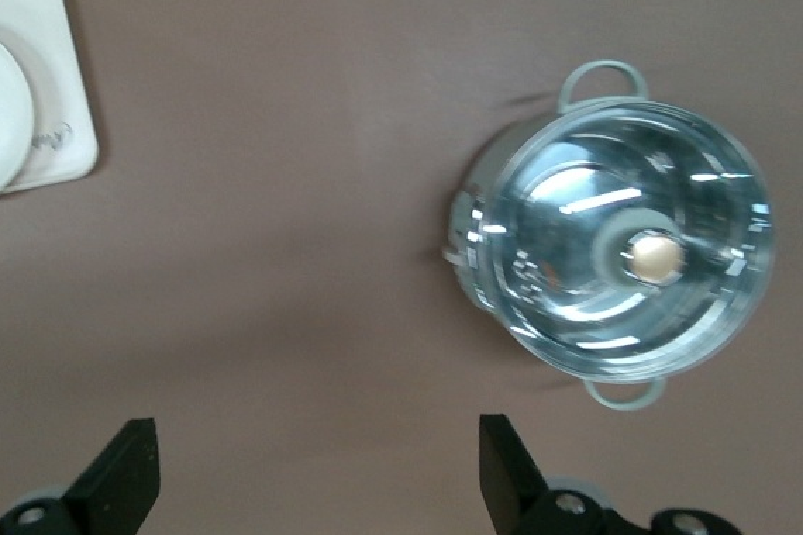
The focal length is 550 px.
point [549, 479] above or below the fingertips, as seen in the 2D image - Below.
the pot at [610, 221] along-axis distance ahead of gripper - 275 mm.
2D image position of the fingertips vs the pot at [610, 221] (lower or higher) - Lower.
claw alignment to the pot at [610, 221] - 218 mm right, then 33 mm up.
